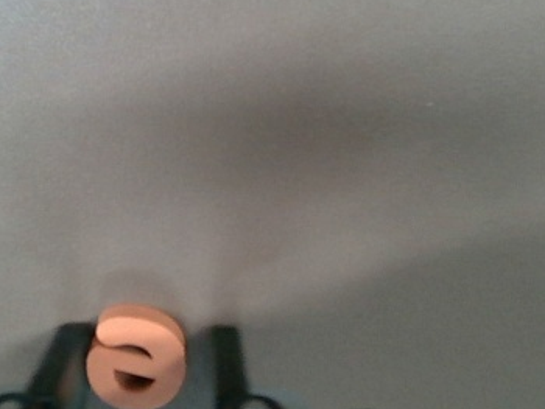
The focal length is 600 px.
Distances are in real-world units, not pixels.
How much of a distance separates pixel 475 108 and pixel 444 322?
55 mm

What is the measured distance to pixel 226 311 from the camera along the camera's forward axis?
157 millimetres

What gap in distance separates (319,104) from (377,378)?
7.4 centimetres

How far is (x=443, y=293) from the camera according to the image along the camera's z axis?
163mm

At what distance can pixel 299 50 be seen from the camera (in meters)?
0.142

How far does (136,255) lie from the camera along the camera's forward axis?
0.494 ft

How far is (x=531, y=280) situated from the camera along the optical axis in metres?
0.164

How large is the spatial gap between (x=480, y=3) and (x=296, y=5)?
43 mm

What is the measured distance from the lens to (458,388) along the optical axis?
0.170 m

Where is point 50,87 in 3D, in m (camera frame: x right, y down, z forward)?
(-0.053, -0.028, 0.137)

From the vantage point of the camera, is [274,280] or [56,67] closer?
[56,67]

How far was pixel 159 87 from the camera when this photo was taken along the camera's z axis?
140mm

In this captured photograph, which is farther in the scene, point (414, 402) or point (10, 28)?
point (414, 402)

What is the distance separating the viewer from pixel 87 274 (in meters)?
0.150

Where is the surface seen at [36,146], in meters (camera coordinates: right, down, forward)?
(-0.057, -0.014, 0.140)

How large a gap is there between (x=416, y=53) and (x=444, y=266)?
0.178 feet

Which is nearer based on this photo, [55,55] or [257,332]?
[55,55]

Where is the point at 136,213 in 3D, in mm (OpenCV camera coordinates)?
(-34, 2, 148)

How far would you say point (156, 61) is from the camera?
0.139m

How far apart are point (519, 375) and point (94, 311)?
11.2 centimetres

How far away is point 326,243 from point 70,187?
0.213 ft
